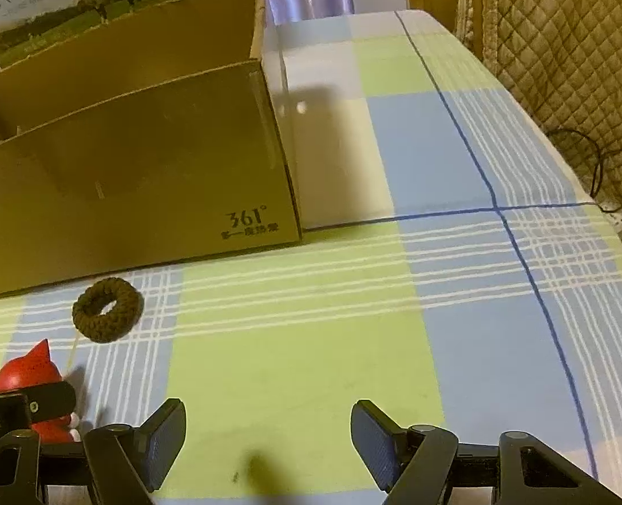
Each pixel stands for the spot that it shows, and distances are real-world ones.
Estimate the distance that separates the spot at pixel (62, 266) and the spot at pixel (479, 396). -> 28.5 centimeters.
Can you tell how far the spot at pixel (571, 95) is from the camera? -> 59.8 centimeters.
Compute the depth of the spot at pixel (62, 266) in camera coordinates. -> 27.4 centimeters.
Looking at this photo, what's the depth of the spot at pixel (479, 396)? -> 19.7 centimeters.
Estimate depth: the spot at pixel (487, 82). -> 40.8 centimeters.
